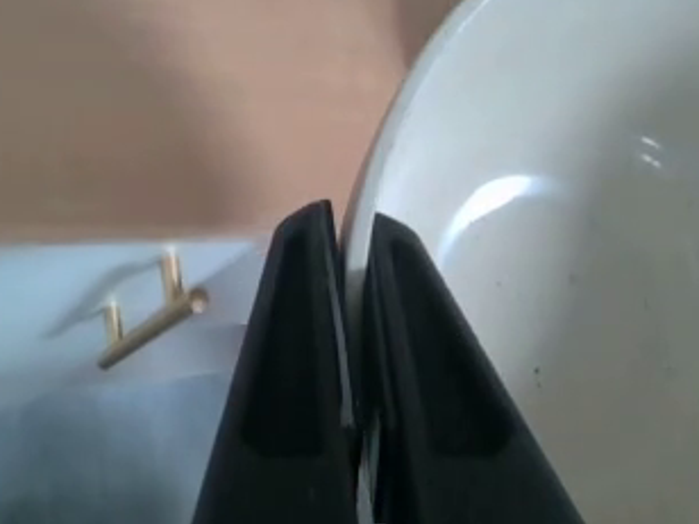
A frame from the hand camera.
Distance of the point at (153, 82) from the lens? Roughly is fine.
10 in or so.
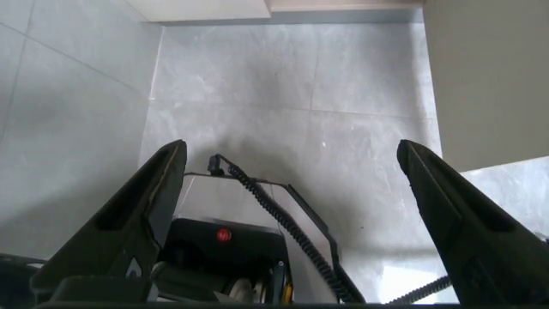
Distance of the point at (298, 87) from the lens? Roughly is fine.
33 in or so.
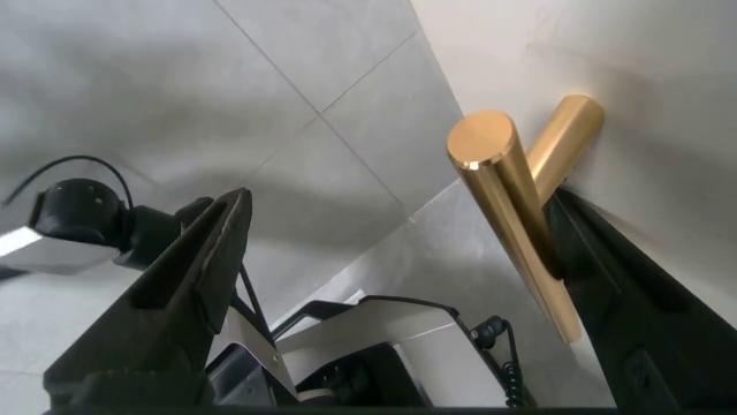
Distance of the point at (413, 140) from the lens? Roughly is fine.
31 in or so.
